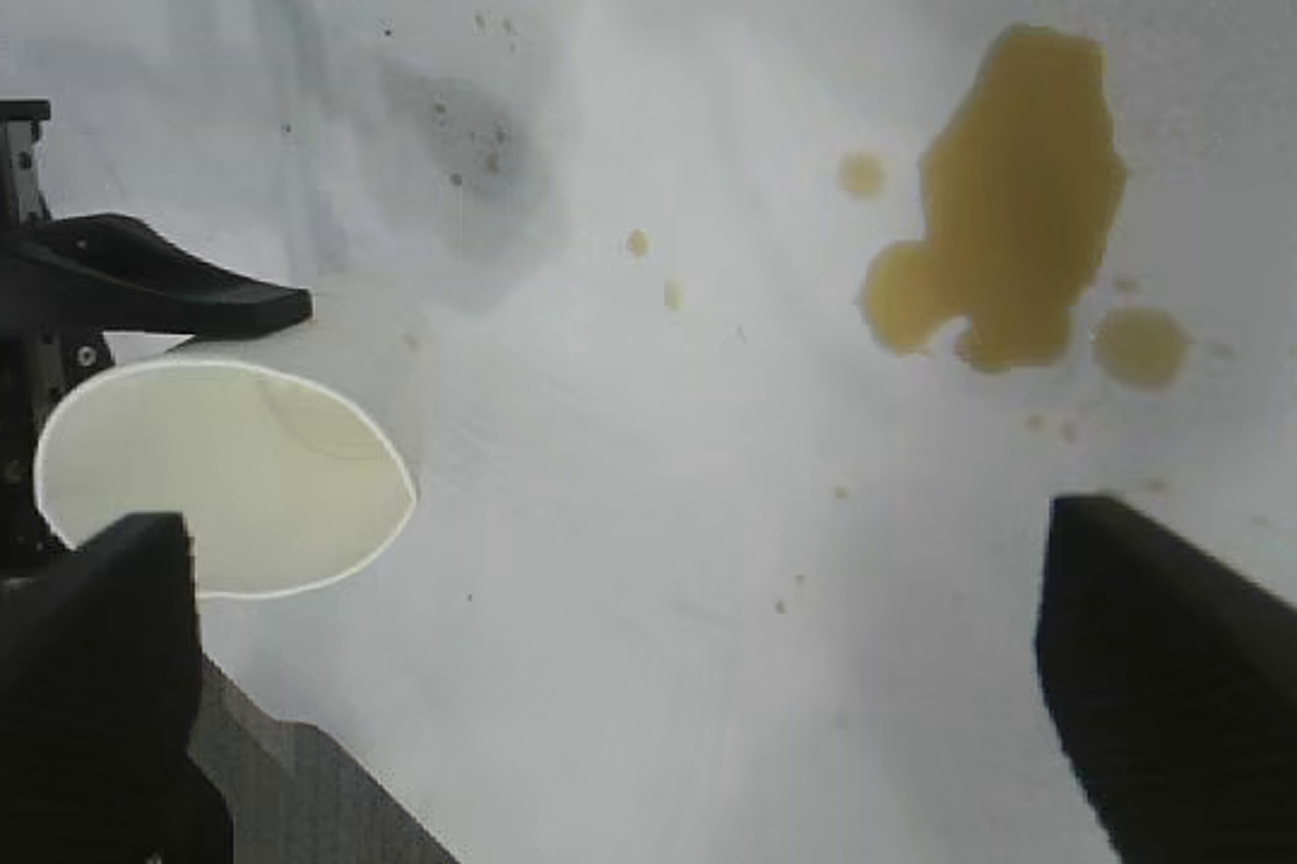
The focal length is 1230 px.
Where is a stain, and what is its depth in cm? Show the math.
Pixel: (1023, 179)
Opposite edges: (964, 315), (1079, 37)
Span in pixels = sqrt((1079 - 964)^2 + (315 - 37)^2) = 301 px
Actual span: about 6.5 cm
Distance from the camera = focal length * actual span / span in pixels = 1230 * 6.5 / 301 = 26.6 cm
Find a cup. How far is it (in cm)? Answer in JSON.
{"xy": [280, 439], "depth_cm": 30.2}
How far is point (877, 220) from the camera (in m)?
0.290
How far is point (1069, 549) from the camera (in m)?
0.114
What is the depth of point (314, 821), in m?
1.966
